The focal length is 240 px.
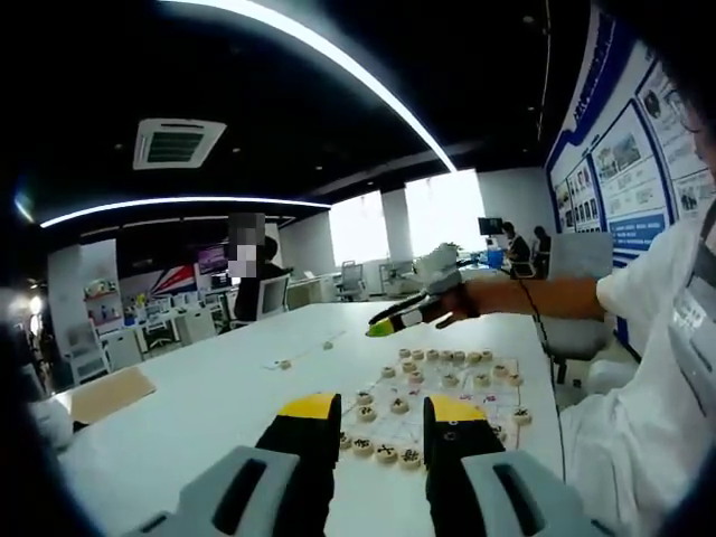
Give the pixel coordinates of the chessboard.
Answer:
[483, 386]

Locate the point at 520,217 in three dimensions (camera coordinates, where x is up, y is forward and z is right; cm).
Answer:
(139.8, 383.2, 285.1)

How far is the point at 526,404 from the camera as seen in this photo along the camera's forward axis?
0.251m

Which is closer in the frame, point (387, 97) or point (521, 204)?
point (387, 97)

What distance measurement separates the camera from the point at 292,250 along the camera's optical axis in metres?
6.638

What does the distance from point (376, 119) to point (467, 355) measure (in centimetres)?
330.4

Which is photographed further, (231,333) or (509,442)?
(231,333)

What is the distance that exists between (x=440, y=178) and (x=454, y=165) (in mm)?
548

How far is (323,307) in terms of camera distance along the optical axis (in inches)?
49.97

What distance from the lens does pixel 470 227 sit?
171.74 inches

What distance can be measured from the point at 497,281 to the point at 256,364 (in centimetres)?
59.6

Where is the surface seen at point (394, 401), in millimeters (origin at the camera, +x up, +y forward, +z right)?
(-165, 323, 29)

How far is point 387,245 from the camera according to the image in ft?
17.425

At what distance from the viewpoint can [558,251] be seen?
113.8 cm

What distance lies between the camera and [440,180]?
450.6cm

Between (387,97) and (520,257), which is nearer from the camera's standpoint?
(387,97)

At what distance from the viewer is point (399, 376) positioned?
1.376 ft

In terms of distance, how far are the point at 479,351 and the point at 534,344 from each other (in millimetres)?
131
